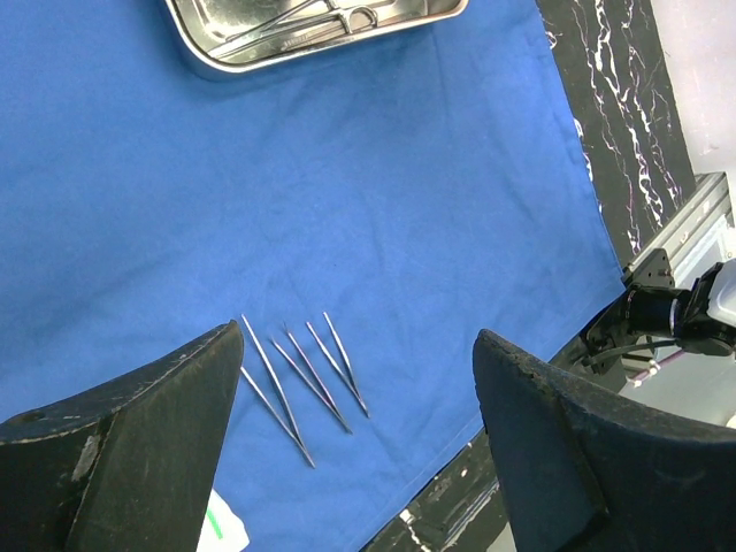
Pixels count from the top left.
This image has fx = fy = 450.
Point (412, 190) and point (564, 217): which of them is farther from the lens?

Between point (412, 190) and point (564, 217), the one lying at greater depth is point (564, 217).

Is point (23, 110) more in the foreground than point (415, 55)?

Yes.

How far does the camera sit from point (220, 415)?

Point (220, 415) sits 12.8 cm from the camera.

How far is point (564, 217) from point (84, 465)?

The direct distance between point (564, 217) and point (84, 465) works out to 51.0 cm.

Which is the more faraway one, point (487, 281) or point (84, 465)?

Between point (487, 281) and point (84, 465), the object deeper in the scene is point (487, 281).

